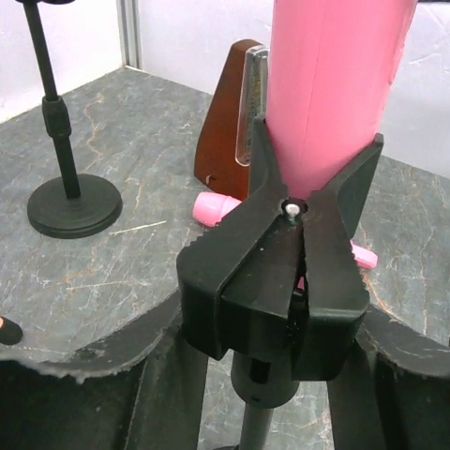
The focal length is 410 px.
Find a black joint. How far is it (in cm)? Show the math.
Position in the image: (54, 110)
Endpoints: (53, 101), (60, 137)
Apparent size = sqrt((60 - 53)^2 + (137 - 101)^2) = 37 px
Physical size: about 3.8 cm
Depth = focal length * physical size / apparent size = 410 * 3.8 / 37 = 42.1 cm
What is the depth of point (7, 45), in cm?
60.8
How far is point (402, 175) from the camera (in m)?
0.680
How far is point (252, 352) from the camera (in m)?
0.093
